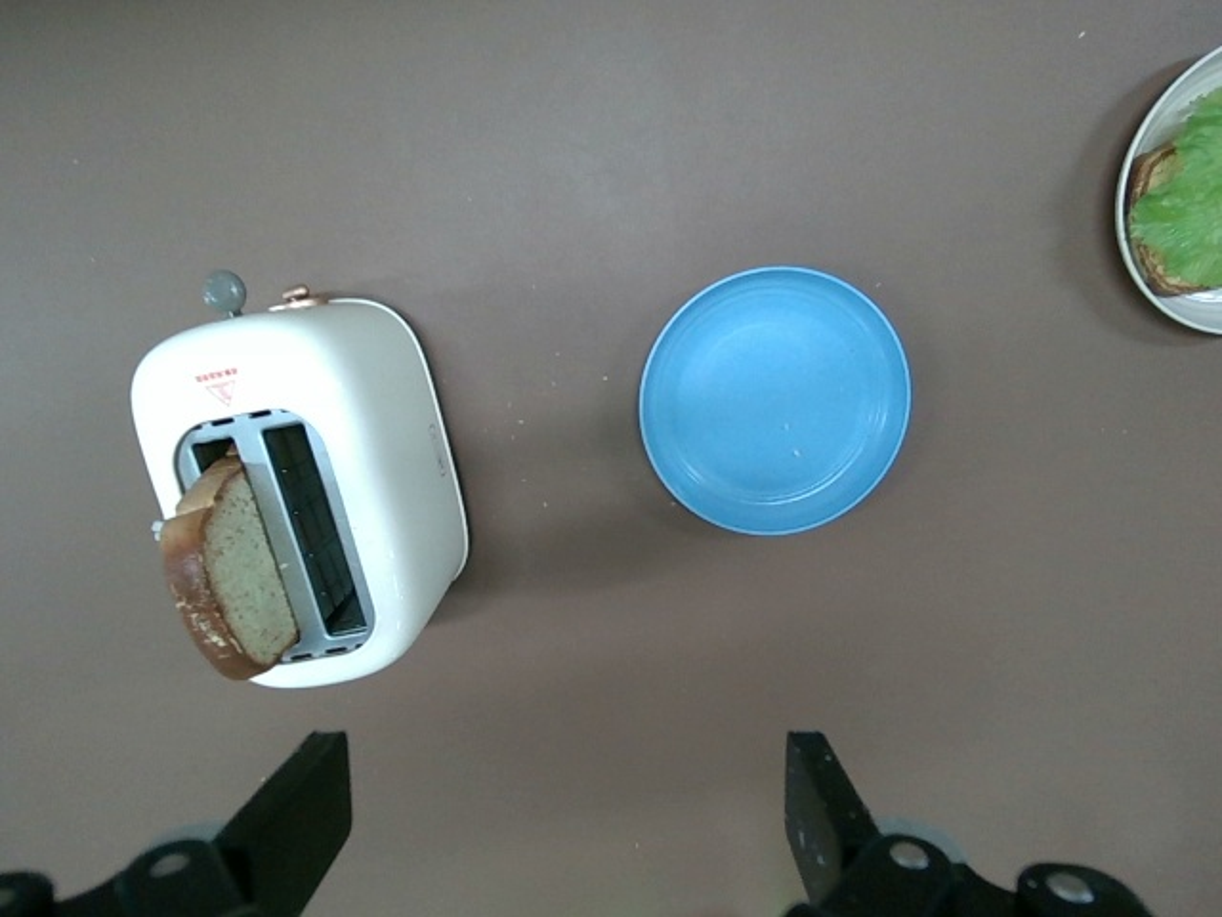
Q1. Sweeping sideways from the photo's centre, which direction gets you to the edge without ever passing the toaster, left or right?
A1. right

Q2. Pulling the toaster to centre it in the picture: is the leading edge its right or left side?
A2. right

